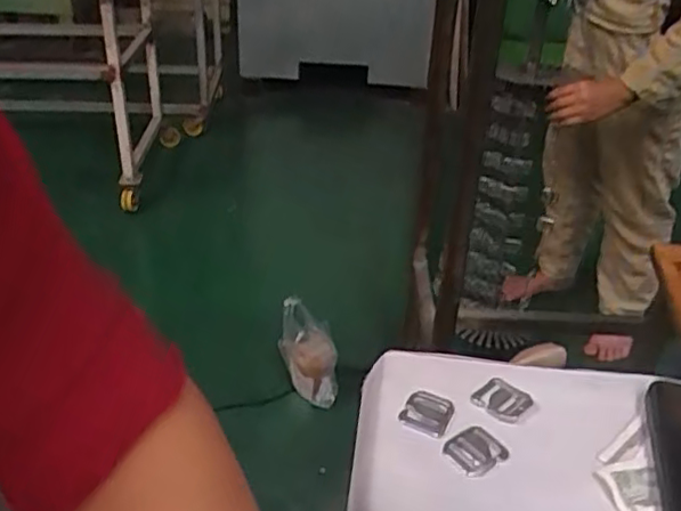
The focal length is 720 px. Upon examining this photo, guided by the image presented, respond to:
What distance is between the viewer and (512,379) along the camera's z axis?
506mm

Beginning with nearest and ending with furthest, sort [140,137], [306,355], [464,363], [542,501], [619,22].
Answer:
[542,501] < [464,363] < [306,355] < [619,22] < [140,137]

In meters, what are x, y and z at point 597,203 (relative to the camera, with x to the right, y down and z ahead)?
(0.693, -0.140, 1.981)

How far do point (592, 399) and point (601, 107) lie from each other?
52.80 inches

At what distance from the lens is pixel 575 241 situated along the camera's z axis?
2133 millimetres

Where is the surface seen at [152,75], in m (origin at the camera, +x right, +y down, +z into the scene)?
(-0.680, -0.649, 2.574)

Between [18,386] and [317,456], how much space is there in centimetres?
129.5

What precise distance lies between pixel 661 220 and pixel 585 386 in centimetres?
159.2

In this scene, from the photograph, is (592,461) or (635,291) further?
(635,291)

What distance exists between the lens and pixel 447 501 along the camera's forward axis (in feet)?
1.357

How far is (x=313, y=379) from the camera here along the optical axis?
1.566 metres

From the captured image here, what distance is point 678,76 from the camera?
155.0cm

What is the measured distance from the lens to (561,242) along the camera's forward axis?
7.105 feet

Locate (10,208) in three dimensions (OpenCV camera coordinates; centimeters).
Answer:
(-10.2, -1.5, 21.8)

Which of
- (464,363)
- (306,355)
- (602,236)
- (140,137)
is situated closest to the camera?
(464,363)

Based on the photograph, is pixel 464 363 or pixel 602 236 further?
pixel 602 236

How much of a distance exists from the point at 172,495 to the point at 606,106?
1.616 m

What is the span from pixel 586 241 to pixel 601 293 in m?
0.166

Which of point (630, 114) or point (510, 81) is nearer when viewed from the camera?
point (510, 81)

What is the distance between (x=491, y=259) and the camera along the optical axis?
66.61 inches

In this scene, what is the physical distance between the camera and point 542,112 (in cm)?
166.7

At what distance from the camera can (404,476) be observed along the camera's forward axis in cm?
42.5

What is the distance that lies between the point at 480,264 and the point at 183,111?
59.20 inches
